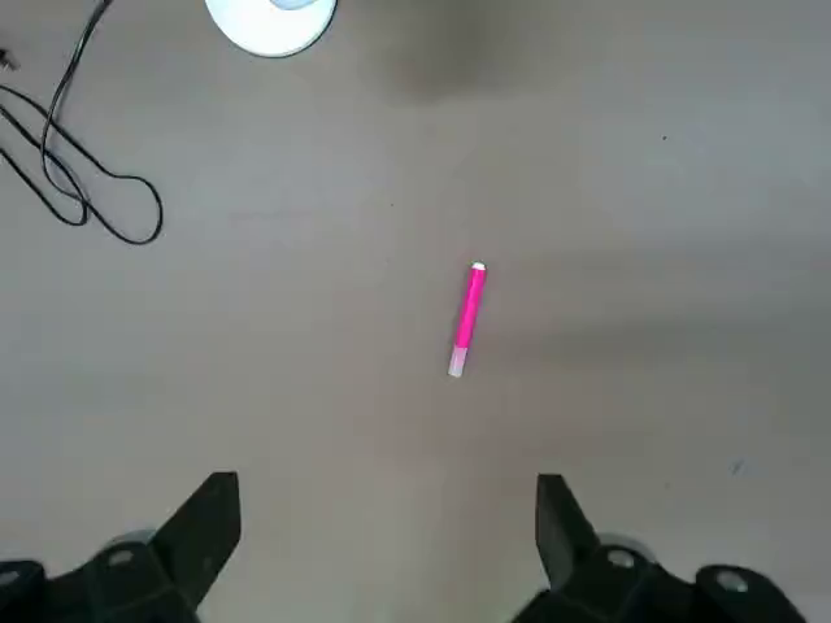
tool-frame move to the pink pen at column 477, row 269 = right by 2.6 inches / up by 2.1 inches / forward by 16.2 inches
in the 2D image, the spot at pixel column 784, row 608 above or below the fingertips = below
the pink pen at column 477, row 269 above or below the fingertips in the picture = above
